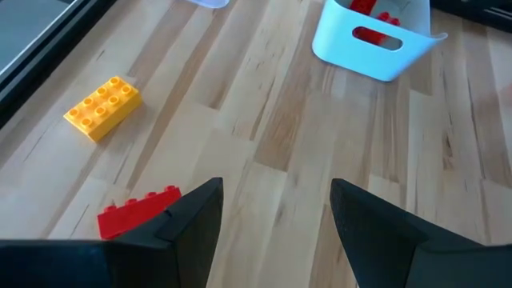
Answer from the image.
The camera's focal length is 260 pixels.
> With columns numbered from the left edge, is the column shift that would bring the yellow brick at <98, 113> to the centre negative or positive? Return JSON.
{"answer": "positive"}
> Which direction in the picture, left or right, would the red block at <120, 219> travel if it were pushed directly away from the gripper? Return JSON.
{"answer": "left"}
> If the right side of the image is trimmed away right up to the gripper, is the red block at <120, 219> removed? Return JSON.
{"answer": "no"}
